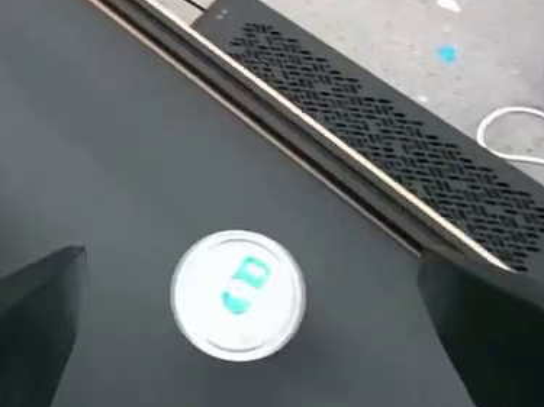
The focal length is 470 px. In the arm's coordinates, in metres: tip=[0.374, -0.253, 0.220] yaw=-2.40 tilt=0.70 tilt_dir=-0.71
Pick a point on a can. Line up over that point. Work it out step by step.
Can: at (235, 284)
Going straight down, the gripper lands at: (257, 295)
Offset right in the image: about -0.009 m
Offset up in the image: about 0.005 m
Image right, in the arm's axes = (cos(yaw), sin(yaw)) = (cos(-2.40), sin(-2.40)) = (-0.737, -0.675)
Image up, in the arm's axes = (-sin(yaw), cos(yaw)) = (0.675, -0.737)
Move = offset right * image right + offset up * image up = -0.009 * (-0.737, -0.675) + 0.005 * (0.675, -0.737) = (0.010, 0.002) m
Target = tip + move = (0.374, -0.253) + (0.010, 0.002) = (0.384, -0.251) m
Distance to move = sqrt(0.010^2 + 0.002^2) = 0.010 m
Lined up before the move (within 0.02 m)? 0.010 < 0.02, so yes
